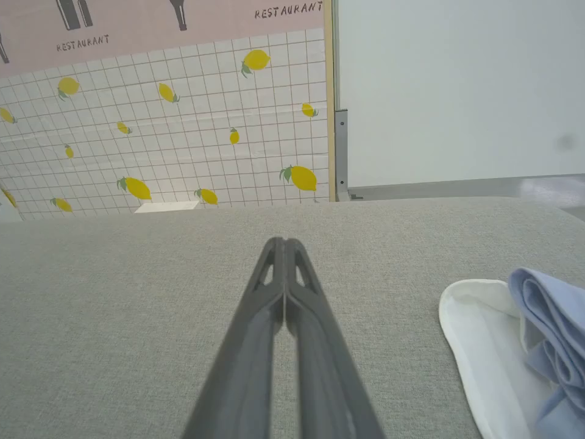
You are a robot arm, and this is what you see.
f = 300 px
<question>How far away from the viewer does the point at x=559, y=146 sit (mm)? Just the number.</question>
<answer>1064</answer>
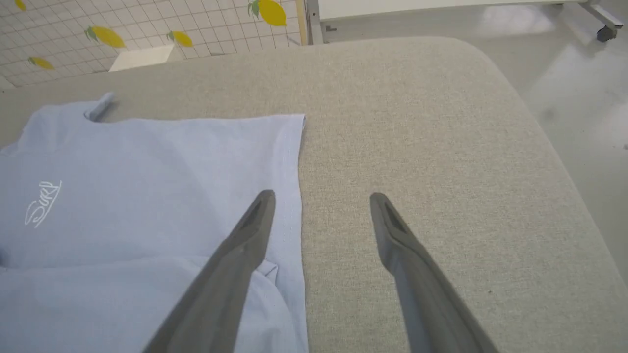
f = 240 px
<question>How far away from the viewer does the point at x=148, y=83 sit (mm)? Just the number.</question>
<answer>383</answer>
